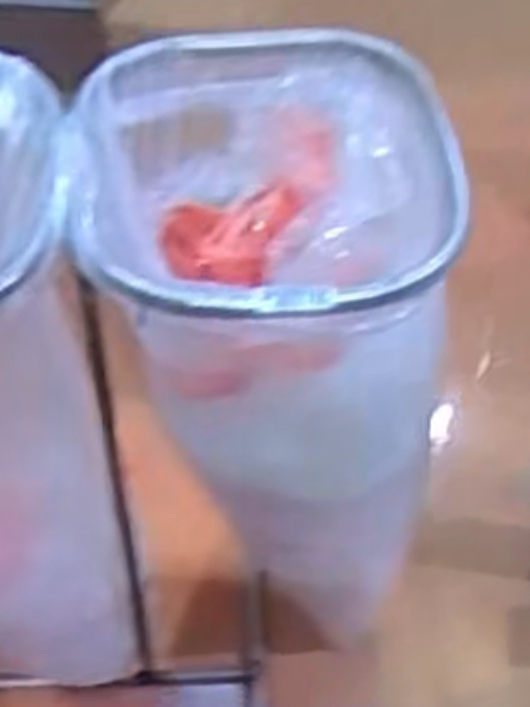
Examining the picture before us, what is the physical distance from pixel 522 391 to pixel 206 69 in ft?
3.475

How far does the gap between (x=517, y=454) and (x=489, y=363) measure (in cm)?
16.6

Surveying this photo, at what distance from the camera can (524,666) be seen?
172.2 cm

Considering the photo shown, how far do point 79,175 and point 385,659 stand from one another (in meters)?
0.906

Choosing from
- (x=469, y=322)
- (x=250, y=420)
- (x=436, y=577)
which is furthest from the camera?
(x=469, y=322)

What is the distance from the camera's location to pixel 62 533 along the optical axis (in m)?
1.340

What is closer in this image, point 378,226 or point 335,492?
point 378,226

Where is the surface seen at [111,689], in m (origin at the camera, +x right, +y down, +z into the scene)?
(-0.196, 0.428, 1.631)

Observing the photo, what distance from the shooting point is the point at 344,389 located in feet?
3.657

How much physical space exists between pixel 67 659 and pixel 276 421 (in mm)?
485

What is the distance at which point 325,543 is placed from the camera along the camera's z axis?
144.0 cm

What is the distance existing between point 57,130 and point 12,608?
531 mm

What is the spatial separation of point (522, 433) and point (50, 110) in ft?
3.812

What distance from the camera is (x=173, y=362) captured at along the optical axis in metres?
1.081

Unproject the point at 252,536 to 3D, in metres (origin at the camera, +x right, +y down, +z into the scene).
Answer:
(-0.014, 0.204, 1.442)

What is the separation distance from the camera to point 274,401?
1137 mm

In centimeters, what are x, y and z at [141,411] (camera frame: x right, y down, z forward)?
(-19.3, 9.1, 202.0)

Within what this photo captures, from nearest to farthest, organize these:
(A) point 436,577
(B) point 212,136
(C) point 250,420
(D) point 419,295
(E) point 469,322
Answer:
(D) point 419,295 → (C) point 250,420 → (B) point 212,136 → (A) point 436,577 → (E) point 469,322

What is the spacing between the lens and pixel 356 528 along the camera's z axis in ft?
4.539

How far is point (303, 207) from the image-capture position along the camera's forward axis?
1189 millimetres

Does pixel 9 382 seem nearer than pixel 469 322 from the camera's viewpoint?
Yes

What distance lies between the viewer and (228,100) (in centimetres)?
129.3
